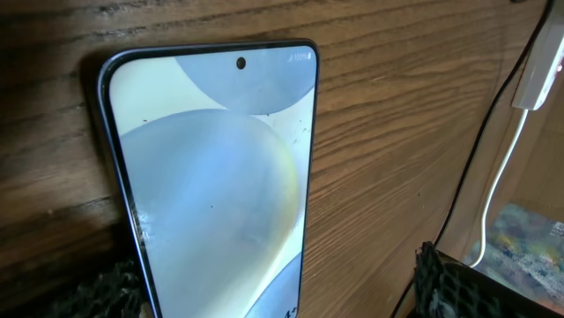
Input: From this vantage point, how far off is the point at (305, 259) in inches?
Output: 6.6 inches
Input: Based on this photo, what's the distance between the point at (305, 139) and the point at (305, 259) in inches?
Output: 3.4 inches
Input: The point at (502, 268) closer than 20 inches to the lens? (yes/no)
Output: No
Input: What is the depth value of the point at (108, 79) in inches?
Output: 2.6 inches
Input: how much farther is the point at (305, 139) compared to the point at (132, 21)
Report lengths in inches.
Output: 1.7 inches
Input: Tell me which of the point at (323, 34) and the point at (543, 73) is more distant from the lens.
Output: The point at (543, 73)
